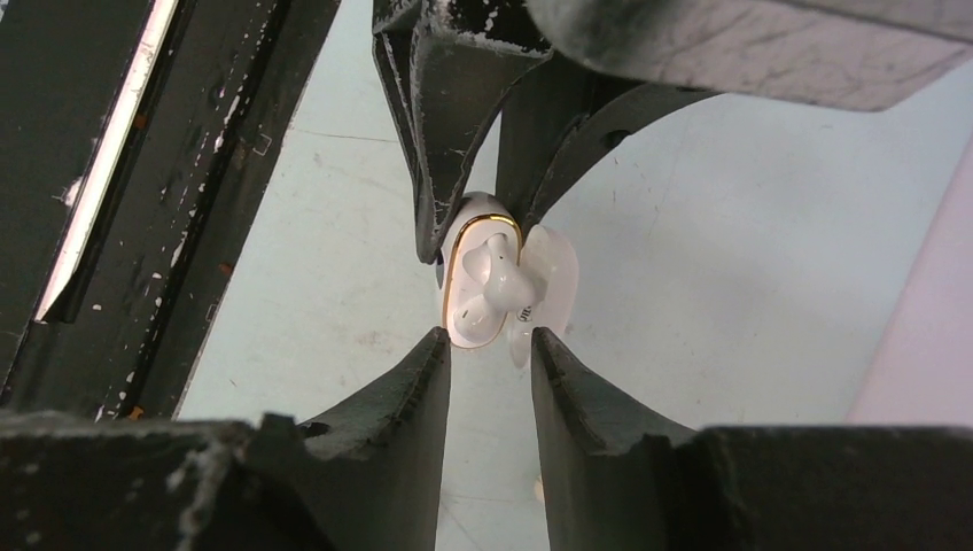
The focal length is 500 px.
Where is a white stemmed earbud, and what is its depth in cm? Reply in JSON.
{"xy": [508, 295], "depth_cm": 15.0}
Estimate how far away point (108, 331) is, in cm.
31.3
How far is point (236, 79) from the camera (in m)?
0.315
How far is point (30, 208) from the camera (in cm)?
28.6
